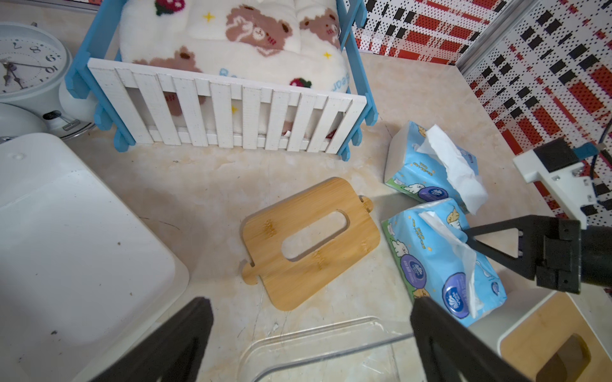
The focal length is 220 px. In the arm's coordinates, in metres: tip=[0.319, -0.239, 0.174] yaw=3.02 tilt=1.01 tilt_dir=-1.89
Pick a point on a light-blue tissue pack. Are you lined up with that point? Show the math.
Light-blue tissue pack: at (430, 265)
Spot straight below the gripper: (265, 314)
Offset right in the image ≈ 0.181 m
Offset up in the image ≈ 0.046 m
Image right, in the arm's axes = (cos(yaw), sin(yaw)) = (cos(3.02), sin(3.02)) = (-0.993, 0.121)
Image up, in the arm's axes = (-sin(yaw), cos(yaw)) = (-0.121, -0.993)
Move = offset right * image right + offset up * image up = 0.181 * (-0.993, 0.121) + 0.046 * (-0.121, -0.993) = (-0.185, -0.024) m
New position = tip + move = (0.319, -0.239) + (-0.185, -0.024) = (0.134, -0.263) m
Distance to move = sqrt((-0.185)^2 + (-0.024)^2) = 0.187 m
Lined up (within 0.02 m)? 0.187 >= 0.02, so no
